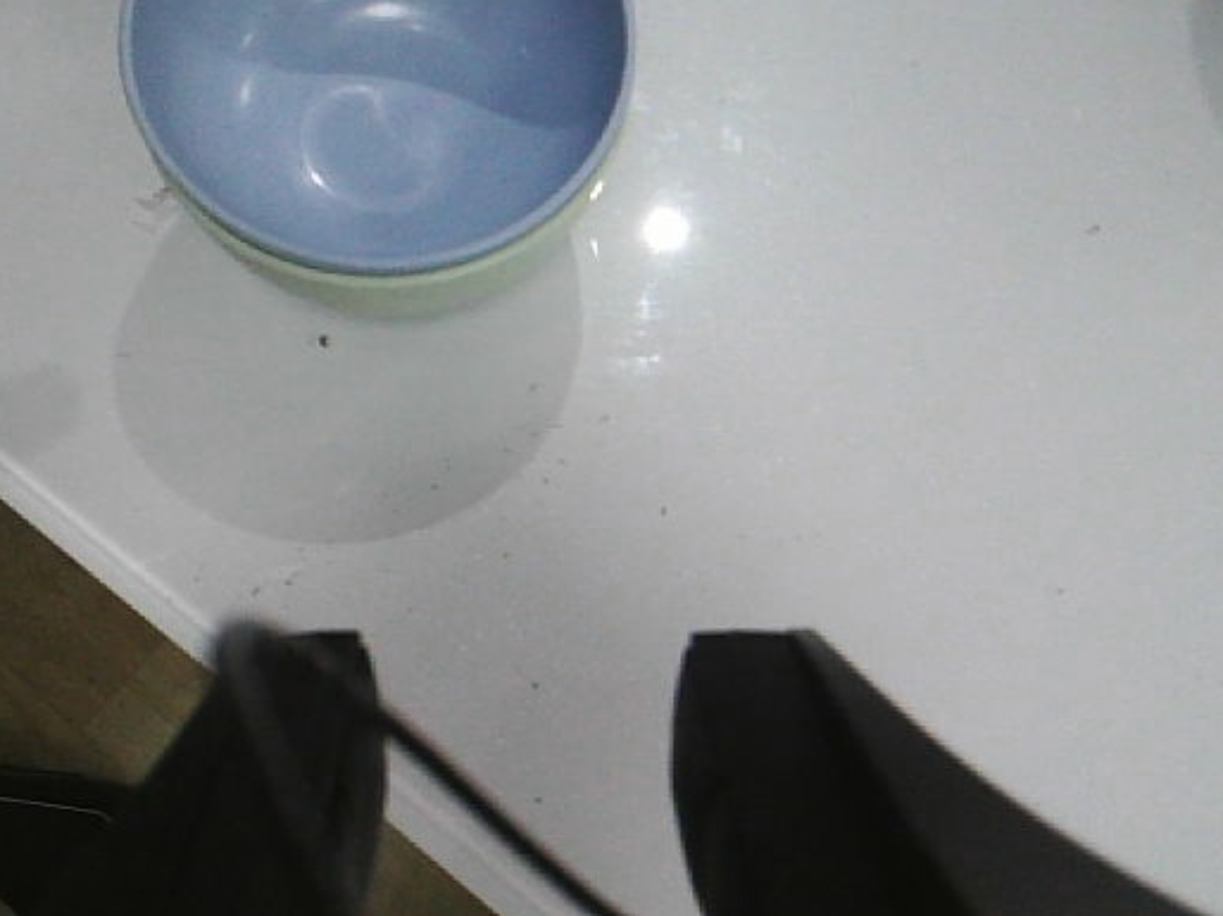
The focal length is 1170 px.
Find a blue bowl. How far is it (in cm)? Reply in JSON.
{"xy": [377, 51], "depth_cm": 37.0}
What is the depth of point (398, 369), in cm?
35.2
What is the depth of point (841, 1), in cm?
41.1
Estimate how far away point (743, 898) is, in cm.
8.1
